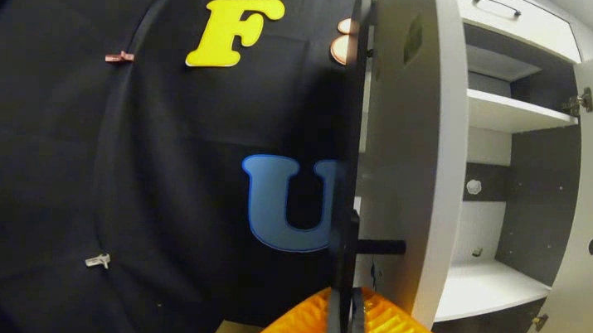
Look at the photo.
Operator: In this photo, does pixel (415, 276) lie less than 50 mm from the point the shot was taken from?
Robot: No.
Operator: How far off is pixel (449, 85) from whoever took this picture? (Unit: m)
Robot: 0.105 m.
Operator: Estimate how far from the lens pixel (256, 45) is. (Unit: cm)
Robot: 74.4 cm.
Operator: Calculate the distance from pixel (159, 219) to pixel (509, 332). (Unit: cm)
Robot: 109.2 cm.
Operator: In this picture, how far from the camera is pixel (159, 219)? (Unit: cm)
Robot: 74.1 cm.
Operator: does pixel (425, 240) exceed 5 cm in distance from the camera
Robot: Yes.
